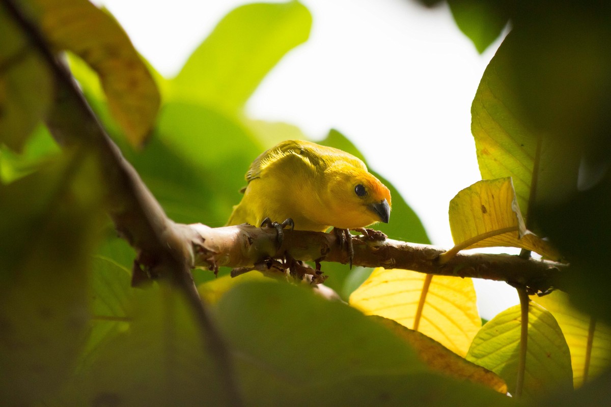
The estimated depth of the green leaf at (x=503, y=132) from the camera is 44.5 cm.
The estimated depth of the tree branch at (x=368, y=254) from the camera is 49.1 cm.
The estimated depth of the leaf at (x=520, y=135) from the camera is 42.6 cm.
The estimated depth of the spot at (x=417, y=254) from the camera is 48.4 cm.
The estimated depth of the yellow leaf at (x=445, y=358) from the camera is 40.5 cm.
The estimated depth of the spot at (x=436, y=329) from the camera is 52.6 cm.
